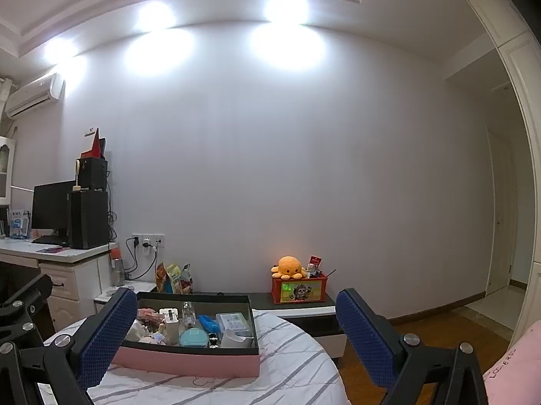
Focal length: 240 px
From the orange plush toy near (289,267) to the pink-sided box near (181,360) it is 1.110 m.
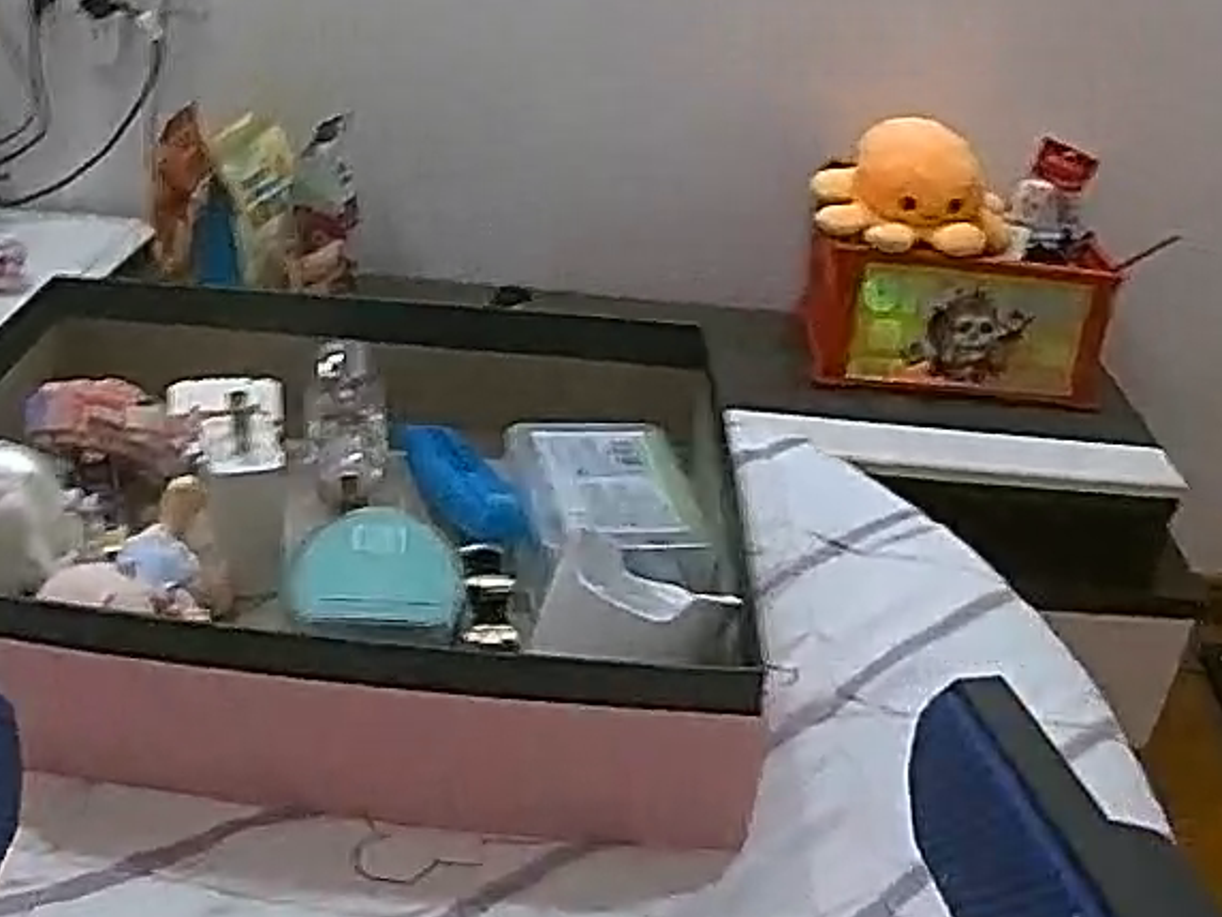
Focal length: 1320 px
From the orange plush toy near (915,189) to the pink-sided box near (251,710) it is 1.112 m.
